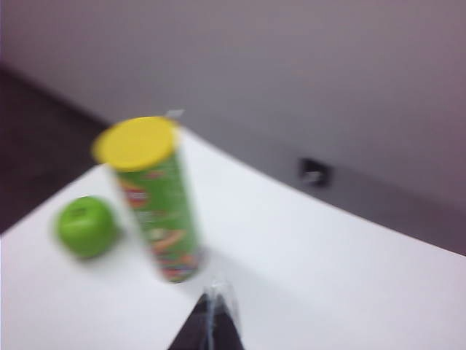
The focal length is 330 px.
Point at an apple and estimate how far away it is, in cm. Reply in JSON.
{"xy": [86, 229], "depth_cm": 42.2}
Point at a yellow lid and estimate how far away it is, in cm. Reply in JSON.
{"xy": [135, 144], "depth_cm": 30.3}
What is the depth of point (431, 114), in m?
0.656
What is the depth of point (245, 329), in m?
0.374
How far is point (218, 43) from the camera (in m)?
0.912
